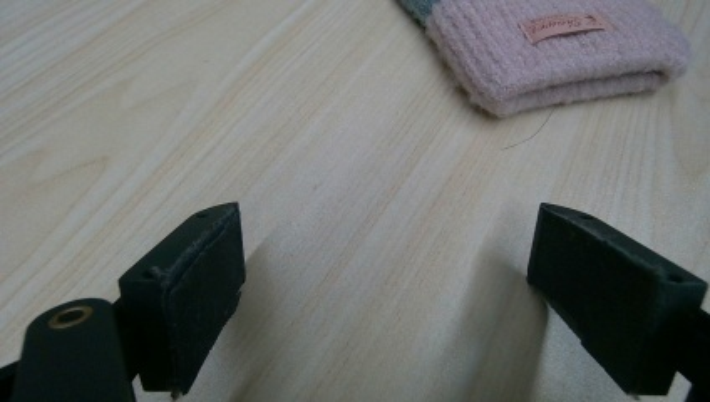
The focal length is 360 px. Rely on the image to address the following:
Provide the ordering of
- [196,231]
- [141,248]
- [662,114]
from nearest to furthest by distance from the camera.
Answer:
[196,231] < [141,248] < [662,114]

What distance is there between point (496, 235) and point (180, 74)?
0.425 feet

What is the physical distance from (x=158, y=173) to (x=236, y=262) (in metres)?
0.056

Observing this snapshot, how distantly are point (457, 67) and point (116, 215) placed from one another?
125 millimetres

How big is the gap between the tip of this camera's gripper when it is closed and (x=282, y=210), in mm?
33

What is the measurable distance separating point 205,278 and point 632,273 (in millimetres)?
78

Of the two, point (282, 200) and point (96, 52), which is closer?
point (282, 200)

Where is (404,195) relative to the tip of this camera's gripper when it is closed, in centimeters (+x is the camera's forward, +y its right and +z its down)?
(0.3, 0.6, -0.9)

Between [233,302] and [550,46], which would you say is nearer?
[233,302]

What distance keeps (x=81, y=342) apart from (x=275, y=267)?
0.055 metres

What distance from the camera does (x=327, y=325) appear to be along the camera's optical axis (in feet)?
0.322

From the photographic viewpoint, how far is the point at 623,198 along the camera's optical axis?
0.381 ft

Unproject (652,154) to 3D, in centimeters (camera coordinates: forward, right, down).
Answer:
(12.4, 10.2, -1.6)

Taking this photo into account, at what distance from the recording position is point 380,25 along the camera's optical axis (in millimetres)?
154

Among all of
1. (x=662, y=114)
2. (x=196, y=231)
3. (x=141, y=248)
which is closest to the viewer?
(x=196, y=231)

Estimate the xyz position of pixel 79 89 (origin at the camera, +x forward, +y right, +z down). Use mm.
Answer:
(136, -104, -42)

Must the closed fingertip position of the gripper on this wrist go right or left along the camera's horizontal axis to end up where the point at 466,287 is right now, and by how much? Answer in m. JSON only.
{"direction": "right", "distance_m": 0.022}

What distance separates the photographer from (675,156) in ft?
0.405

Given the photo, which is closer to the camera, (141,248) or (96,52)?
(141,248)

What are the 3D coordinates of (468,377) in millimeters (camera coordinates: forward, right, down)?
(92, 29, 45)

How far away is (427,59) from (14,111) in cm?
15.5

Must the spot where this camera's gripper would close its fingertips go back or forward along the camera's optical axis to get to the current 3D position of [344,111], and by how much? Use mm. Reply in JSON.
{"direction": "forward", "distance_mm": 18}

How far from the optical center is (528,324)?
3.88 inches

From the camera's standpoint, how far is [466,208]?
0.375 feet

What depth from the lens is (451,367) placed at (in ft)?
0.307

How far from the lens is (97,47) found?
0.147m

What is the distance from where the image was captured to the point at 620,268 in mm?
66
